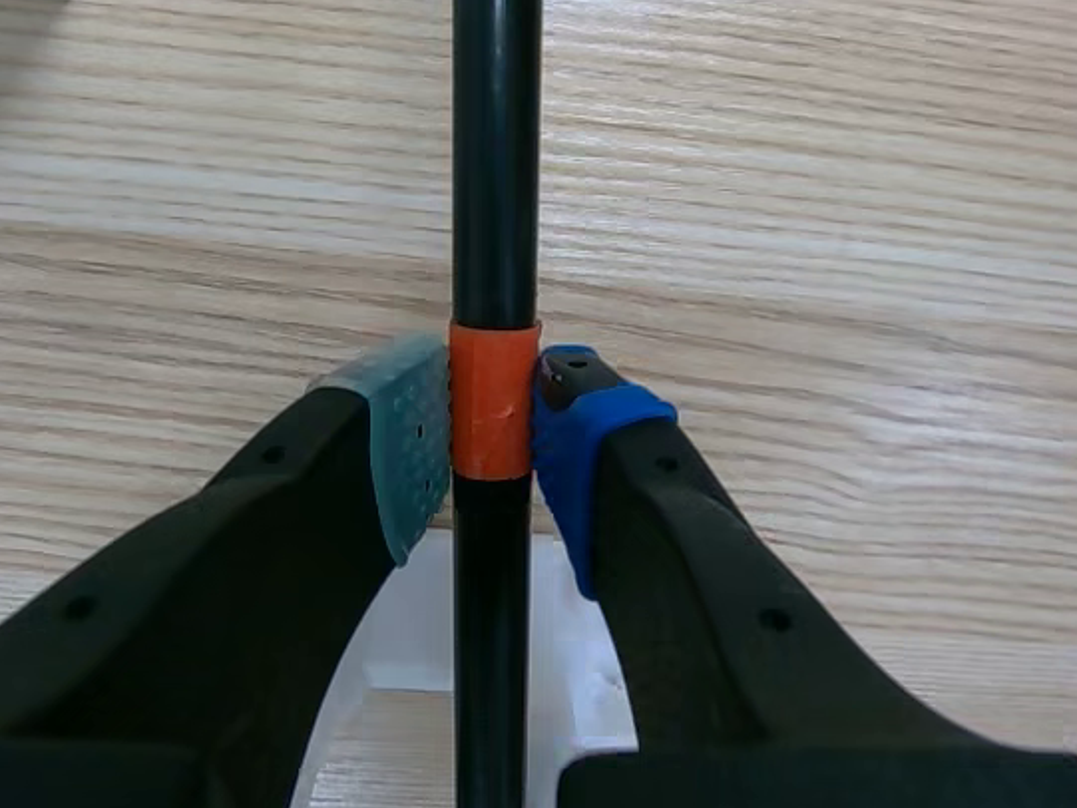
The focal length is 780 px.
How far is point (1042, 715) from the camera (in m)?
0.212
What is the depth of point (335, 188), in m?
0.162
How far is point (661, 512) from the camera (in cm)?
7.6
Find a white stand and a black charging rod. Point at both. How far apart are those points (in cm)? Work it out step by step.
White stand: pixel (415, 629), depth ≈ 18.0 cm
Black charging rod: pixel (496, 116), depth ≈ 9.7 cm
Offset across the image ≈ 9.8 cm
Depth offset = 18.0 − 9.7 = 8.3 cm
Distance = √(offset across the image² + depth offset²) = √(9.8² + 8.3²) = 12.8 cm
